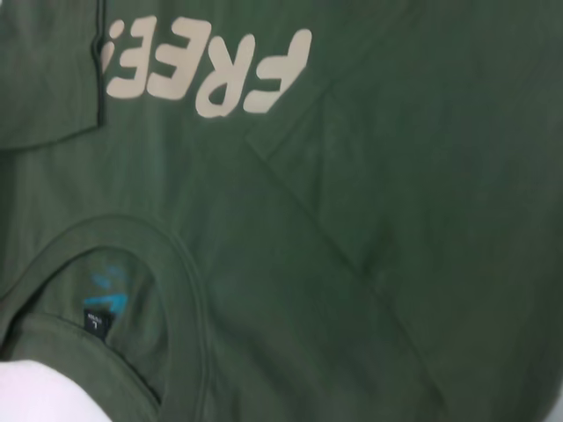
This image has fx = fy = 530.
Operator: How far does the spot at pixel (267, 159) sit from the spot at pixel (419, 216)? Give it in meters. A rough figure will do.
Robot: 0.09m
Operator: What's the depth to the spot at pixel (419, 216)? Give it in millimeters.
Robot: 225mm
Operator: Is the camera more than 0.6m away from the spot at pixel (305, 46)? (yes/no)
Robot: no
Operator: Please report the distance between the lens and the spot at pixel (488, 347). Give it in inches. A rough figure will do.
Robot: 8in
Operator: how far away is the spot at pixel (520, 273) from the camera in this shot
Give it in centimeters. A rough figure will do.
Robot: 20cm
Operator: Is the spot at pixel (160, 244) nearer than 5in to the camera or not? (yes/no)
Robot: no
